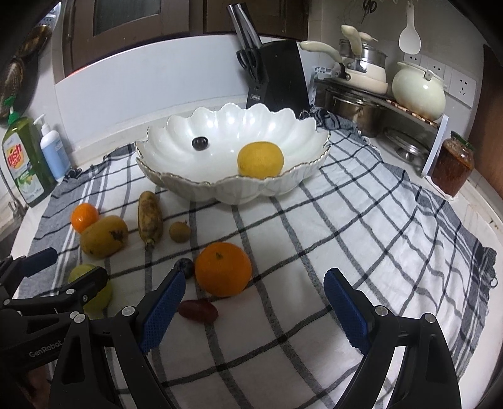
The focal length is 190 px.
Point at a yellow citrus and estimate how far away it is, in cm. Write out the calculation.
Position in the image: (260, 159)
Edges: (237, 160), (284, 160)
Span in the image = 284 − 237 = 47 px
Physical span ≈ 5.9 cm
Distance = focal length × physical span / span in the image = 190 × 5.9 / 47 = 23.9 cm
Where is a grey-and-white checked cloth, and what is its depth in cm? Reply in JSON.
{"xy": [362, 238], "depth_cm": 20.7}
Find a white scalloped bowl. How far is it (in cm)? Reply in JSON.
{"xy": [233, 185], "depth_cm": 16.8}
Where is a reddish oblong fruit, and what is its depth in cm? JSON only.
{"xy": [198, 310], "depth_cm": 13.6}
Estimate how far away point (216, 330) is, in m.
0.138
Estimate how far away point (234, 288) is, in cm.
14.5
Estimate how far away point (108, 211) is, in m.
0.231
